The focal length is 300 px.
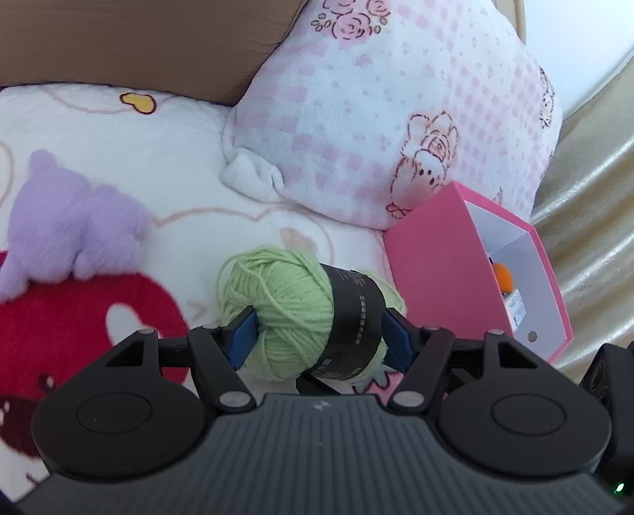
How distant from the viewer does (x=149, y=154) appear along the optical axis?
0.680 ft

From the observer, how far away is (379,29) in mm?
223

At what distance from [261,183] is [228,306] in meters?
0.130

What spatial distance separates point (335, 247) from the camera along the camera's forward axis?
0.924 feet

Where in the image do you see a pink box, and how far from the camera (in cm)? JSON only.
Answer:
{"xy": [448, 277], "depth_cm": 25.2}

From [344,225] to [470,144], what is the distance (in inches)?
8.41

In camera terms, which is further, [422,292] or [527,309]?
[527,309]

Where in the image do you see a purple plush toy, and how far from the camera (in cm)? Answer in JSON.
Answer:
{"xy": [67, 230], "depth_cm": 12.2}

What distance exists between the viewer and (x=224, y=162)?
9.90 inches

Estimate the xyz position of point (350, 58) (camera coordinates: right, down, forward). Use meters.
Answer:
(0.028, -0.173, 0.234)

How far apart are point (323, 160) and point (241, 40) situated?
0.469 feet

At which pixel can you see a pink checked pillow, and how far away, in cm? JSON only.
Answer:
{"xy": [396, 119], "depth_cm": 27.0}

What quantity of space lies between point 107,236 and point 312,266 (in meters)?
0.120

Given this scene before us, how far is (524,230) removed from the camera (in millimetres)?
406

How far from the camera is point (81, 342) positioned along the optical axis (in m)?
0.126

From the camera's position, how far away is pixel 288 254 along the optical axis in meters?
0.149

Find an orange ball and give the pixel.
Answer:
(501,275)

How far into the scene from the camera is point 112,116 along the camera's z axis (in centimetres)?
19.5

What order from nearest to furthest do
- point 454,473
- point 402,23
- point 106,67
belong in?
point 454,473 < point 106,67 < point 402,23

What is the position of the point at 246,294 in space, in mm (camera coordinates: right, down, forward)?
(-36, 24, 141)

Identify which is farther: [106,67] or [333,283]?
[106,67]

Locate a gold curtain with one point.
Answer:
(594,238)
